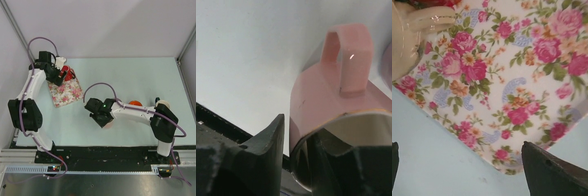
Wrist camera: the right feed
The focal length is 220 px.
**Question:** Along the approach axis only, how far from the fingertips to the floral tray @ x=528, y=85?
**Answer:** Around 12.4 cm to go.

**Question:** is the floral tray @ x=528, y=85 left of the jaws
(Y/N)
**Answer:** N

